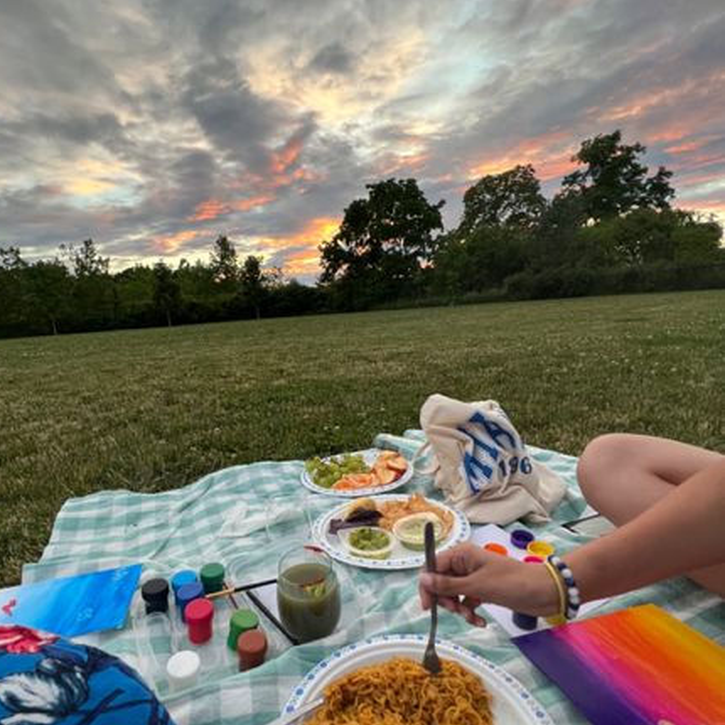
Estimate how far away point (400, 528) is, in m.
0.842
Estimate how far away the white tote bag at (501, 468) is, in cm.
93.1
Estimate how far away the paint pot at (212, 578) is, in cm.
72.5
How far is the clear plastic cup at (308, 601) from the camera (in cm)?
65.4
